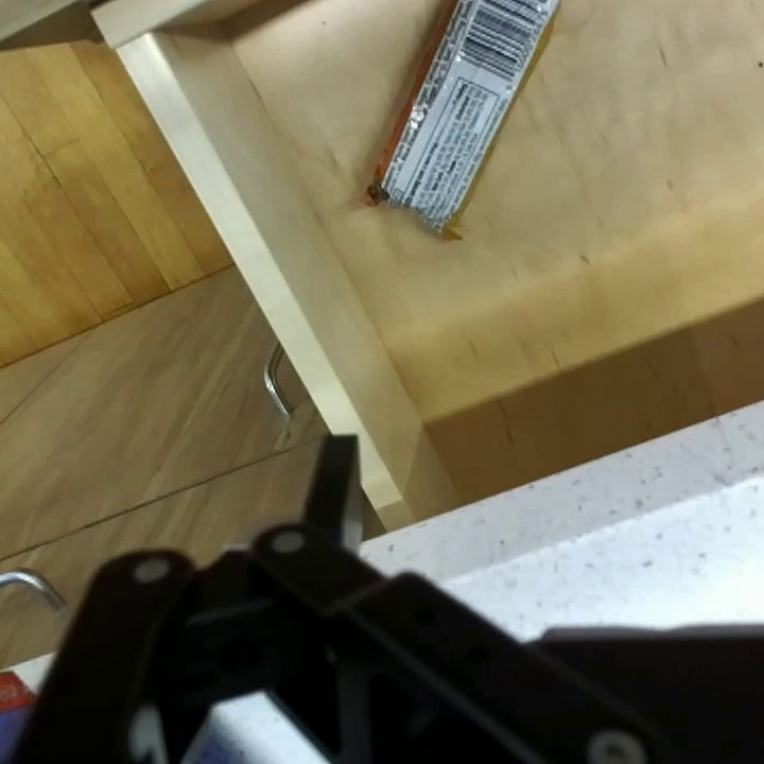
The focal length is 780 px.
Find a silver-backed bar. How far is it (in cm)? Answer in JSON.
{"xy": [468, 115], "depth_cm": 30.9}
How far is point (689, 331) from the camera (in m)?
0.370
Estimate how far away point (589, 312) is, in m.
0.367
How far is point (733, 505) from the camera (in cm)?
23.1
